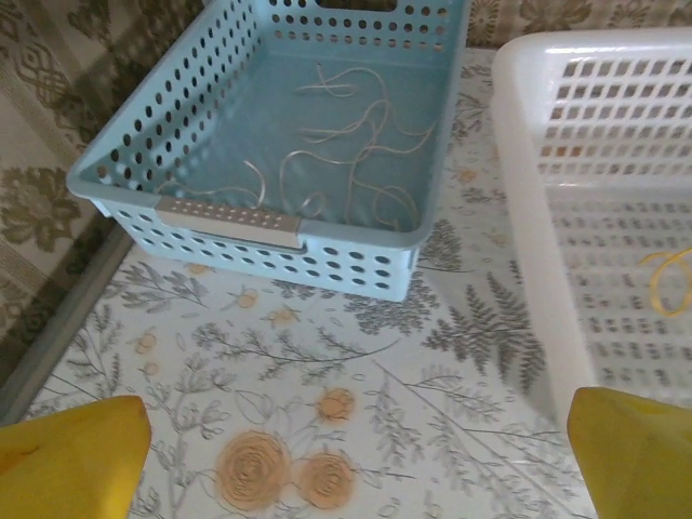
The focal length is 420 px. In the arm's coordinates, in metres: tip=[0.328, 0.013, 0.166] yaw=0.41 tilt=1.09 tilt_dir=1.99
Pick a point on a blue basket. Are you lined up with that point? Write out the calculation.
Blue basket: at (233, 222)
Where the gripper would land if it went straight down: (366, 502)
Error right in the image ~ -0.063 m
Error up in the image ~ 0.116 m
Image right, in the arm's axes = (cos(yaw), sin(yaw)) = (cos(0.41), sin(0.41)) = (0.917, 0.399)
Image up, in the arm's axes = (-sin(yaw), cos(yaw)) = (-0.399, 0.917)
Move = error right * image right + error up * image up = -0.063 * (0.917, 0.399) + 0.116 * (-0.399, 0.917) = (-0.104, 0.081) m
New position = tip + move = (0.328, 0.013) + (-0.104, 0.081) = (0.224, 0.094) m
Distance to move = sqrt((-0.104)**2 + 0.081**2) = 0.132 m
Lined up (within 0.02 m)? 0.132 >= 0.02, so no
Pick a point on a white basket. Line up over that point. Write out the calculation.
White basket: at (530, 195)
Where the gripper would land if it went straight down: (366, 502)
Error right in the image ~ 0.075 m
Error up in the image ~ 0.100 m
Image right, in the arm's axes = (cos(yaw), sin(yaw)) = (cos(0.41), sin(0.41)) = (0.917, 0.399)
Image up, in the arm's axes = (-sin(yaw), cos(yaw)) = (-0.399, 0.917)
Move = error right * image right + error up * image up = 0.075 * (0.917, 0.399) + 0.100 * (-0.399, 0.917) = (0.029, 0.122) m
New position = tip + move = (0.328, 0.013) + (0.029, 0.122) = (0.357, 0.135) m
Distance to move = sqrt(0.029**2 + 0.122**2) = 0.125 m
Already lined up (within 0.02 m)? 0.125 >= 0.02, so no
